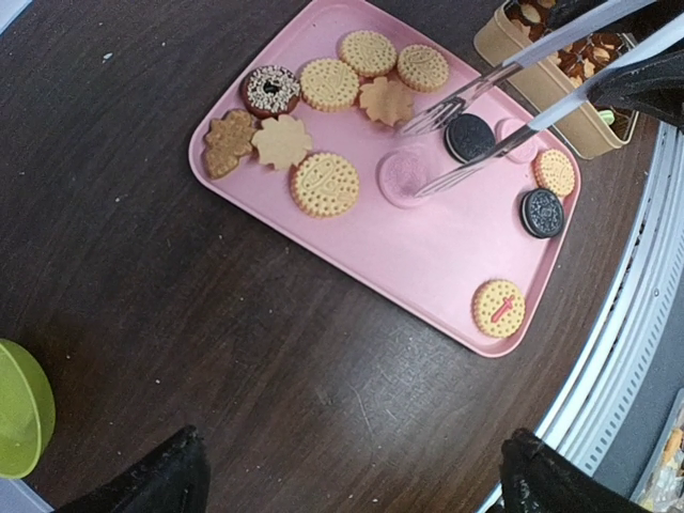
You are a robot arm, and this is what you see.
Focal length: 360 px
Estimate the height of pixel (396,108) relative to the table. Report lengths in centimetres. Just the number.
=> 1.5
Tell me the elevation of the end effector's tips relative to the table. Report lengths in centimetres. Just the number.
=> 16.6
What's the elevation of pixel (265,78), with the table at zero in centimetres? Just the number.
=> 2.0
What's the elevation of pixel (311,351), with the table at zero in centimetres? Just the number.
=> 0.0
